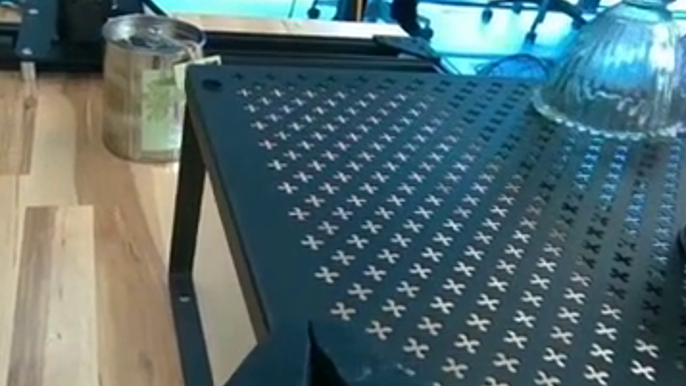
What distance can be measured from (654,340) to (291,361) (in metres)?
0.155

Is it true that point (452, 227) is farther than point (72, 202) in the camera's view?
No

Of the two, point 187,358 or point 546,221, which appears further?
point 187,358

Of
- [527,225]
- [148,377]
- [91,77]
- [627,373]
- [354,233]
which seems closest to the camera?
[627,373]

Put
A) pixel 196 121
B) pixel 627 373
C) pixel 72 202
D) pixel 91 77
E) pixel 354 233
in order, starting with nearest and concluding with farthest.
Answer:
pixel 627 373
pixel 354 233
pixel 196 121
pixel 72 202
pixel 91 77

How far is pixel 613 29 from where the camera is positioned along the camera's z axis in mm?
308

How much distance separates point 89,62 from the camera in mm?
575

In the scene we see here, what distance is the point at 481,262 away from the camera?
21.5 cm

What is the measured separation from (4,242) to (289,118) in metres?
0.216

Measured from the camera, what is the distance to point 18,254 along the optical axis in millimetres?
360

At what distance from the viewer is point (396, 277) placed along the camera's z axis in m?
0.198

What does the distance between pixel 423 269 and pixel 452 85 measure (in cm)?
17.1

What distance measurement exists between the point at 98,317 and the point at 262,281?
191 mm

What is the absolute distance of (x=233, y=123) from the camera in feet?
0.873

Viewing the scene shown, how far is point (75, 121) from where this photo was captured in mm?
507

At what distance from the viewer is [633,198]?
27.5cm

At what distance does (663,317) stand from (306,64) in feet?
1.706

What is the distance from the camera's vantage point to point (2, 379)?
28.4 centimetres

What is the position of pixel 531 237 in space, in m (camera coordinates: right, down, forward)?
(0.067, 0.017, 0.236)

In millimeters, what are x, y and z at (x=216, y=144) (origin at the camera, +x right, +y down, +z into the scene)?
(-51, -19, 247)

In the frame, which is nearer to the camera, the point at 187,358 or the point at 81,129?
the point at 187,358

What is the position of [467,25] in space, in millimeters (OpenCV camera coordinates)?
(701, -957, 3783)

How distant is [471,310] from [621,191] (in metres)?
0.122
